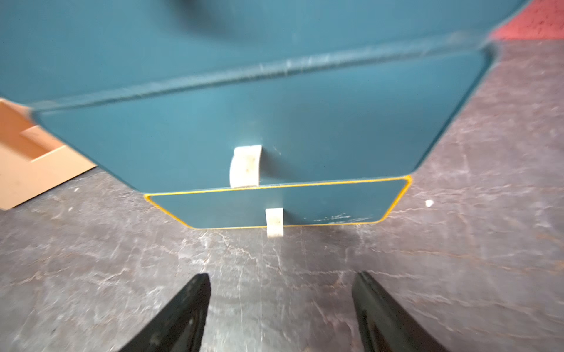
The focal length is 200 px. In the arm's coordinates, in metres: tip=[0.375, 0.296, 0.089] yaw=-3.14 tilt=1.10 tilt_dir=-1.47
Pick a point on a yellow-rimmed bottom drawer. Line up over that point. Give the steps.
Yellow-rimmed bottom drawer: pixel (320, 207)
Spot straight below the gripper: (297, 301)
Gap right in the image ≈ 0.025 m
Gap up in the image ≈ 0.055 m
Image right, in the arm's axes = (cos(yaw), sin(yaw)) = (cos(-3.14), sin(-3.14)) = (-1.000, -0.002)
Image up, in the arm's axes = (-sin(yaw), cos(yaw)) = (0.002, -1.000)
Move = gap right · image right + gap up · image up = 0.025 · (-1.000, -0.002) + 0.055 · (0.002, -1.000) = (-0.025, -0.055) m
New position = tip + move = (0.375, 0.296) + (-0.025, -0.055) = (0.350, 0.241) m
Length of the move = √((-0.025)² + (-0.055)²) = 0.060 m
Lined up before moving (within 0.02 m)? 0.060 ≥ 0.02, so no
